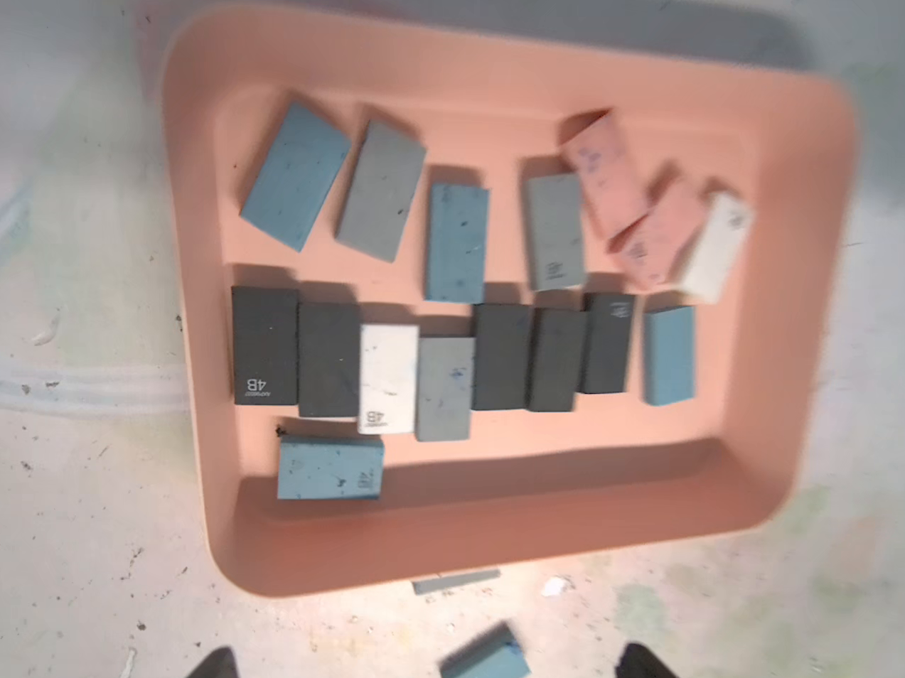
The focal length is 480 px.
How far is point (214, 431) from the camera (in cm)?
18.0
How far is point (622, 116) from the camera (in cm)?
20.7
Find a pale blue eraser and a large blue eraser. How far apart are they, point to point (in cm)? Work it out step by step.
Pale blue eraser: at (459, 205), depth ≈ 19.4 cm
Large blue eraser: at (308, 151), depth ≈ 17.8 cm
Gap across the image ≈ 5.9 cm
Depth gap = 19.4 − 17.8 = 1.6 cm
Distance = √(gap across the image² + depth gap²) = √(5.9² + 1.6²) = 6.1 cm
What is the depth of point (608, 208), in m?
0.211
